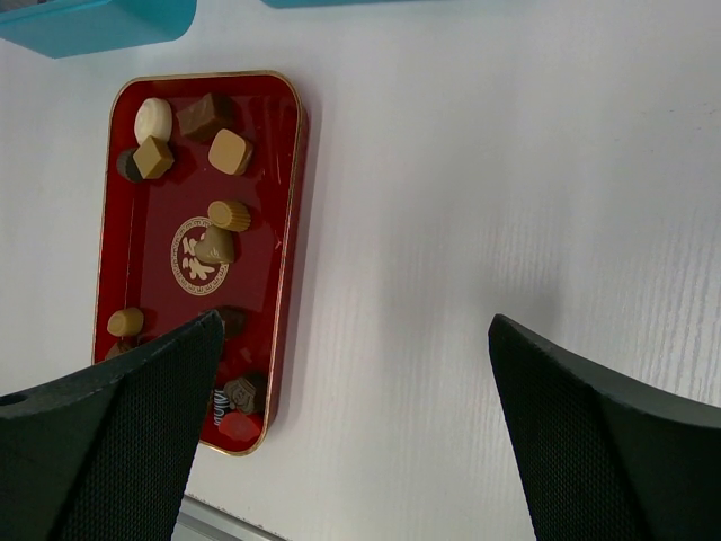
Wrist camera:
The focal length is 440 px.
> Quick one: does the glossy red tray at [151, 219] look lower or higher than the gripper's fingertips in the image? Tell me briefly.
In the image, the glossy red tray at [151, 219] appears higher than the gripper's fingertips.
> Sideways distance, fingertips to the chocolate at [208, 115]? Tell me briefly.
9.6 centimetres to the left or so.
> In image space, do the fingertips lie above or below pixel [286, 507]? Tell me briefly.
In the photo, the fingertips are above pixel [286, 507].
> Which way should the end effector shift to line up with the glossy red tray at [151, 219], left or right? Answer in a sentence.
Pretty sure it's left.
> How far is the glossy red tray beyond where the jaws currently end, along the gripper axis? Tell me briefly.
15.7 centimetres more.
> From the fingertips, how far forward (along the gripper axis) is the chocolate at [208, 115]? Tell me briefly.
Around 17.3 centimetres forward.
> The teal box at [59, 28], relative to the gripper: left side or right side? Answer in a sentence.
I'd say left.
